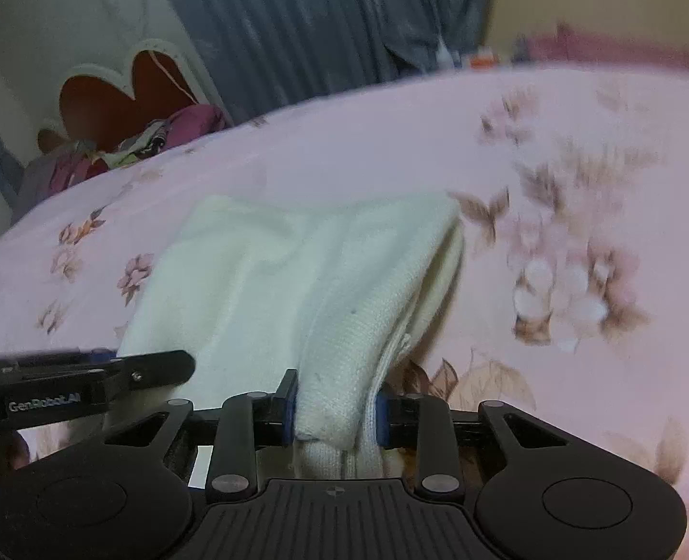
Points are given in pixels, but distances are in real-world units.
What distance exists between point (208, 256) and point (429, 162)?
20.6 cm

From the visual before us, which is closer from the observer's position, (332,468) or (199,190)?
(332,468)

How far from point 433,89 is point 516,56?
3.652ft

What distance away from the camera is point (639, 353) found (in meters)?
0.147

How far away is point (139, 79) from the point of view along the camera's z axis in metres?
1.354

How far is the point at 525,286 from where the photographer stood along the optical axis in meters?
0.202

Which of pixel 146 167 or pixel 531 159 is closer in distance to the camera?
pixel 531 159

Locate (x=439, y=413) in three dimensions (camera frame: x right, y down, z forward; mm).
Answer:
(25, 34, 85)

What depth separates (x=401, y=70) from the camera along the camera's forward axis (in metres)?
1.239

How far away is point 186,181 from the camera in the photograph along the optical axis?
0.411 metres

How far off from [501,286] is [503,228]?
0.164 feet

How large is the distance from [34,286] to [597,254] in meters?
0.713

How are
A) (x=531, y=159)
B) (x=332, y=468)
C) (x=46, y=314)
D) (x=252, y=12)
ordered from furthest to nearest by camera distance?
(x=252, y=12) → (x=46, y=314) → (x=531, y=159) → (x=332, y=468)

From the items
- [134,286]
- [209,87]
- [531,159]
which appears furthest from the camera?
[209,87]

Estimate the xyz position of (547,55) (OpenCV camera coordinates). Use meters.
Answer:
(0.758, -0.843, 0.976)

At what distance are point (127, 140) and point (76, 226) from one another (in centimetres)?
139.5

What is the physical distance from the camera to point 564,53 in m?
0.941

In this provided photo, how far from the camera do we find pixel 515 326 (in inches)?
7.45

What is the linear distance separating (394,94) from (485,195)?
0.209 metres

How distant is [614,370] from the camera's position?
0.150m

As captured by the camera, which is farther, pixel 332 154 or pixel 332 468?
pixel 332 154

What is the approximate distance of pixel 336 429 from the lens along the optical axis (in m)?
0.114

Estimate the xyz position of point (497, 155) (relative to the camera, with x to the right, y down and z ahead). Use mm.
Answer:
(133, -109, 277)
